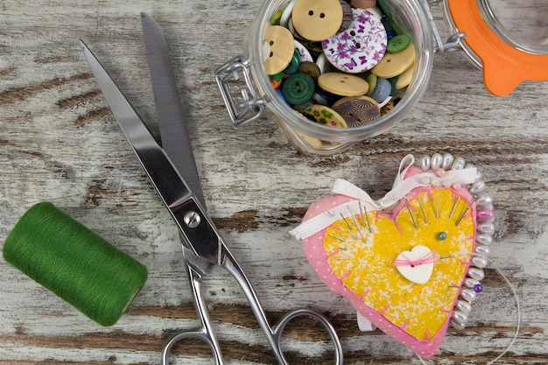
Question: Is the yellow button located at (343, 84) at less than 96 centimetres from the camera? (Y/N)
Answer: Y.

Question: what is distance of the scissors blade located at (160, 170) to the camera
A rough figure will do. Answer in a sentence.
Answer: In this image, the depth of the scissors blade located at (160, 170) is roughly 44 centimetres.

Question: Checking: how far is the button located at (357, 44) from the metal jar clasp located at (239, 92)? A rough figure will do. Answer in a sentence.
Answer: Taking depth into account, the button located at (357, 44) and the metal jar clasp located at (239, 92) are 7 centimetres apart.

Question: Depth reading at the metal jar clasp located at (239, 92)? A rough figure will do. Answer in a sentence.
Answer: The metal jar clasp located at (239, 92) is at a depth of 48 centimetres.

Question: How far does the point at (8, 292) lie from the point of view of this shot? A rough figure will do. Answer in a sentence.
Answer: The point at (8, 292) is at a depth of 47 centimetres.

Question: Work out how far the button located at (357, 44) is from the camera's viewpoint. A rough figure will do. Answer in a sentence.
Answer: The camera is separated from the button located at (357, 44) by 44 centimetres.

